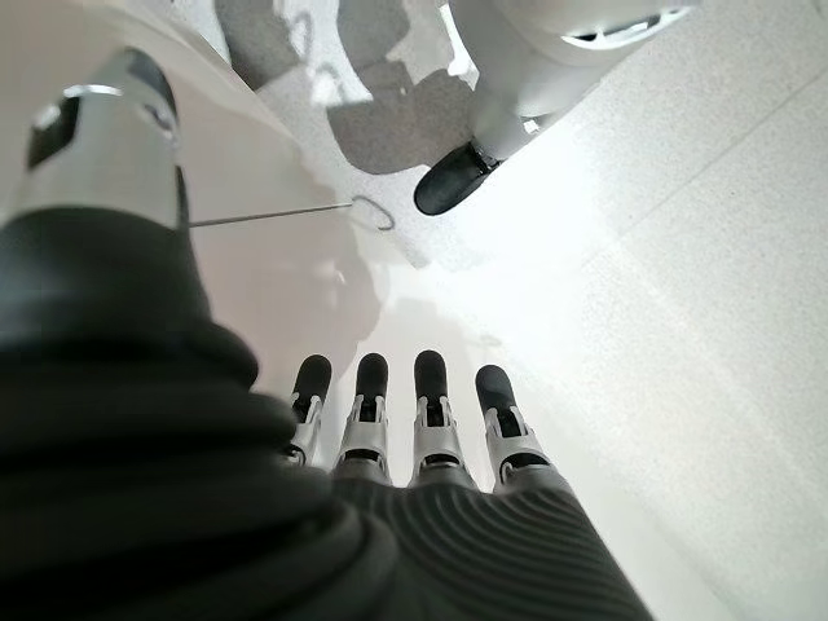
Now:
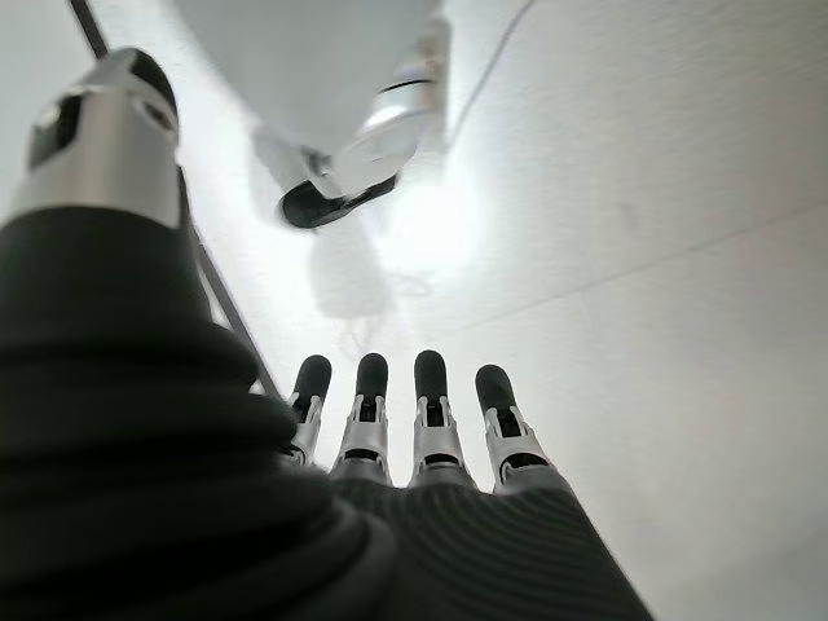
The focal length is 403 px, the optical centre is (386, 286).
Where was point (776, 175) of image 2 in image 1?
out of view
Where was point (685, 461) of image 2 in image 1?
out of view
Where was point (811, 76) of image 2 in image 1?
out of view
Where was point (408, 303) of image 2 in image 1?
[576, 208]
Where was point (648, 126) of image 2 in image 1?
out of view
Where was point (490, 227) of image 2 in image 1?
[645, 86]
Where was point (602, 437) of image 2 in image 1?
out of view
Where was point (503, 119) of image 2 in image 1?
out of view
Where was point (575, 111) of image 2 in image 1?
out of view
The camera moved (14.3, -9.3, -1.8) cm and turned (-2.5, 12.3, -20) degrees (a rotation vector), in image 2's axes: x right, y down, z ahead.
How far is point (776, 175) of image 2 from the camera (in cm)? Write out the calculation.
In image 1: out of view, so can't triangulate
Depth ≈ 68.9 cm
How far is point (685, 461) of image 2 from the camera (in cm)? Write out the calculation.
In image 1: out of view, so can't triangulate
Depth ≈ 79.7 cm
